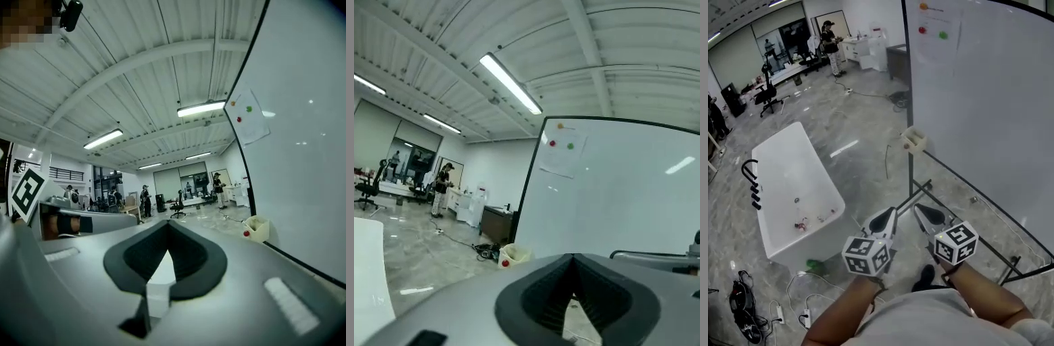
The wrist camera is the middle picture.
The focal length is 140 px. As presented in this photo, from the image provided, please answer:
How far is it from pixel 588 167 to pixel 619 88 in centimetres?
174.6

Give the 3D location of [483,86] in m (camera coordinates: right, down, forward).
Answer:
(-0.863, -1.563, 2.382)

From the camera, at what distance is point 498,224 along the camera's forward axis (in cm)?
305.6

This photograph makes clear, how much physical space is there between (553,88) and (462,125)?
3.260 m

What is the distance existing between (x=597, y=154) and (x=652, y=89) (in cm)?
173.1

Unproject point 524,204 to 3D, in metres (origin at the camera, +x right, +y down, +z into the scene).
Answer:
(-0.016, 0.168, 0.721)

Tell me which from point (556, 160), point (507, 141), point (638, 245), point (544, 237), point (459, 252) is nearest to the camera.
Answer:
point (638, 245)

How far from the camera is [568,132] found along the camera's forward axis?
0.696 metres

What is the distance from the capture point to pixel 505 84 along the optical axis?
5.903 feet

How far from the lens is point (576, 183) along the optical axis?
1.953ft

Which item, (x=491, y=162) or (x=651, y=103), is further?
(x=491, y=162)

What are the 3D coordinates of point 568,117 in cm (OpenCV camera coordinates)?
(22.1, -32.0, 72.6)

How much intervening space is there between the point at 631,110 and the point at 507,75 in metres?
1.902

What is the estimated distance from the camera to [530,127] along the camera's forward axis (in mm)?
3435

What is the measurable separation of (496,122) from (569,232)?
12.694ft

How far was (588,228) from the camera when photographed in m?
0.506

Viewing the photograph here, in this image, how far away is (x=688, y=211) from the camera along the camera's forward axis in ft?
0.903

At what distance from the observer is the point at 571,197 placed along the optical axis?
58.9 centimetres

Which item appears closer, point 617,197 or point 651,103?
point 617,197

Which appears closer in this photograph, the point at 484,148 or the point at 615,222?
the point at 615,222

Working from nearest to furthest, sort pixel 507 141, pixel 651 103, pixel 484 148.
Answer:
pixel 651 103
pixel 507 141
pixel 484 148

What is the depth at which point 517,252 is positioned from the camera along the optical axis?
0.663 m

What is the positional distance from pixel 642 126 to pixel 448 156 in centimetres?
571.7
